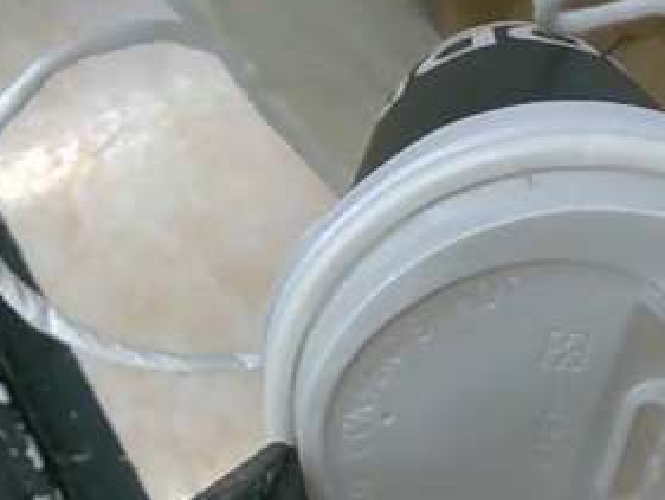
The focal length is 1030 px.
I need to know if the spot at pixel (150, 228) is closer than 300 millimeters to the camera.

Nope.

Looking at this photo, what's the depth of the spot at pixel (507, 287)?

Roughly 131 millimeters.

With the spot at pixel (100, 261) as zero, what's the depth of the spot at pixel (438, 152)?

Roughly -383 millimeters.

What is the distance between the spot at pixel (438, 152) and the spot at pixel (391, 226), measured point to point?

Roughly 11 millimeters.

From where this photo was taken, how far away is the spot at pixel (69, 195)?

Roughly 522 millimeters.

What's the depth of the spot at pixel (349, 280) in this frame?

Roughly 136 millimeters.

